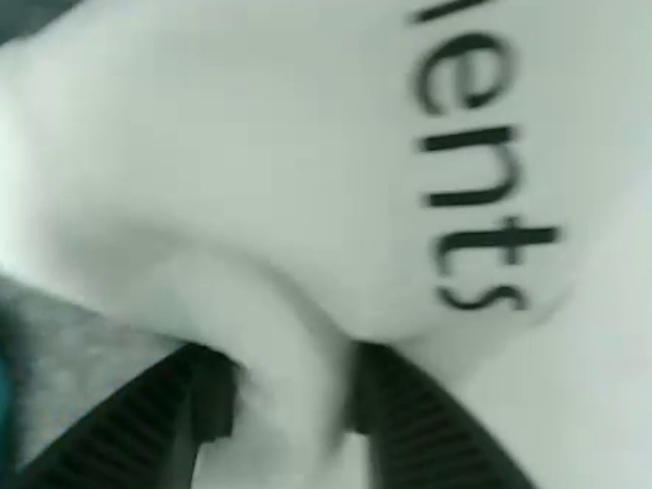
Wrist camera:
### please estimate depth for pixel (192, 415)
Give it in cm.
11.2 cm.

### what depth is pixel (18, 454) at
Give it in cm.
12.7 cm.

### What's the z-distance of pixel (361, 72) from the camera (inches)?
3.8 in.

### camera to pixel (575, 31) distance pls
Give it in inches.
3.8 in.

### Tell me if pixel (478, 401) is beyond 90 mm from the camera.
Yes.

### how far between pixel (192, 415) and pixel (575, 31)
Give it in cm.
8.5 cm.

